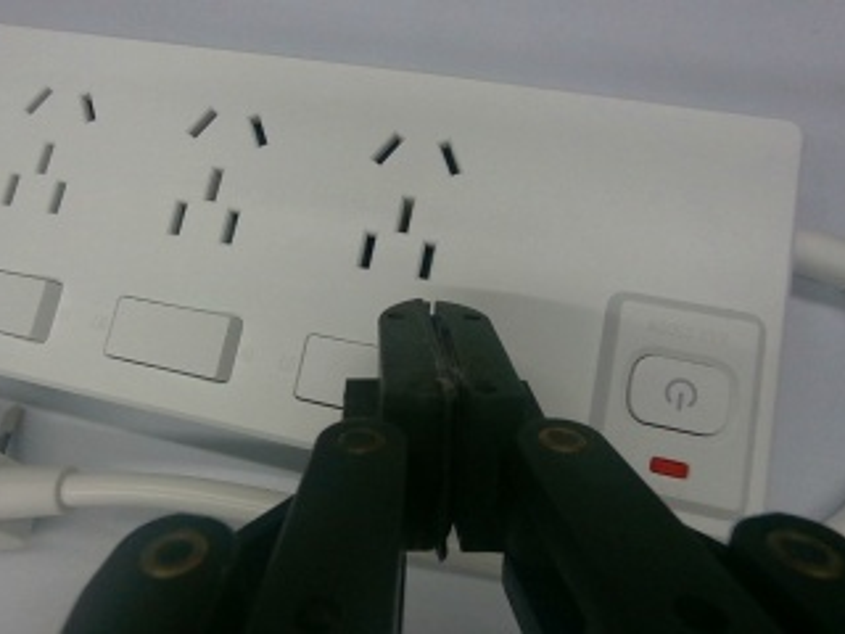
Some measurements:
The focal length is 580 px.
Operator: From the camera's view, does putting your hand on the left side of the power strip and pushing move the power strip toward the power button @ x=677, y=389?
Robot: yes
Operator: Which of the power strip or the power button @ x=677, y=389 survives longer if the picture is cropped upward from its bottom?
Robot: the power strip
Operator: Would pulling the power strip toward the red light mean dragging it to the right in the image?
Robot: yes
Operator: Counting sideways only, which of the red light or the switch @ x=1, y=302 sits farther from the right side of the frame?
Robot: the switch
Operator: If the switch were pushed a little toward the right edge of the frame, would it get farther from the centre?
Robot: no
